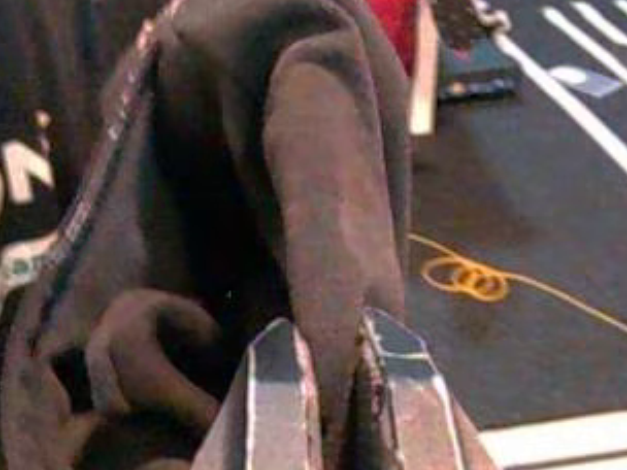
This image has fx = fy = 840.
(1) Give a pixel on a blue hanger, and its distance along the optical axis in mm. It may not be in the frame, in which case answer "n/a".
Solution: n/a
